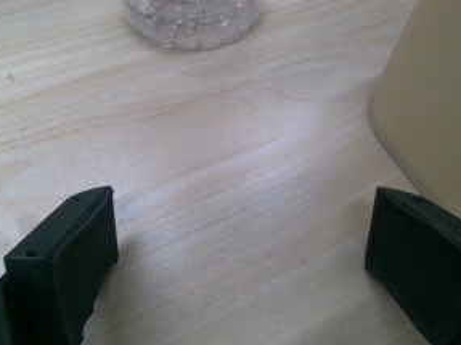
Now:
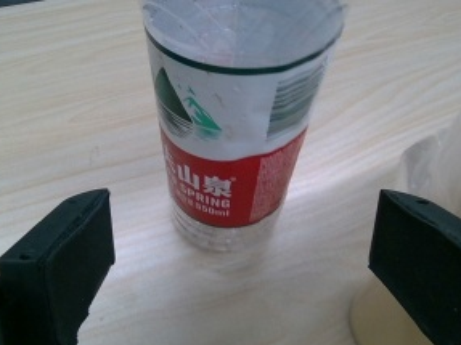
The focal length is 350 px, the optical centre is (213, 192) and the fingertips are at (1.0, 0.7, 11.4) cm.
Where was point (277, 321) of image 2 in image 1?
[269, 122]
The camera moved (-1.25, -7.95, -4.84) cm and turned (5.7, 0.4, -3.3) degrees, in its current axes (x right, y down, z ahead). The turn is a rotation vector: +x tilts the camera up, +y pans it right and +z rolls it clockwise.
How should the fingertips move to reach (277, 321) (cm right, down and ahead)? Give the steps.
In image 1: (269, 122)
Lens distortion: small
With the camera's turn undone = (269, 122) rotated by (-5.7, -0.4, 3.3) degrees = (269, 161)
Disparity in y = 161 − 321 = -160 px
Pixels from centre = 161 − 192 = -31 px
Depth = (focal length × move down − pixels from centre × move ahead) / disparity = (350 × (-7.95) − (-31) × (-4.84)) / (-160) = (-2782.5 − 150.04) / (-160) = -2932.54 / (-160) = 18.3 cm
Right of the camera = (x − centre x) × depth / focal length = (277 − 213) × 18.3 / 350 = 3.3 cm
Down from the camera = (y − centre y) × depth / focal length = (321 − 192) × 18.3 / 350 = 6.7 cm
Offset = (right, down, depth) − fingertips = (3.3, 6.7, 18.3) − (1.0, 0.7, 11.4) = (2.3, 6.0, 6.9) cm
Between the fingers? no
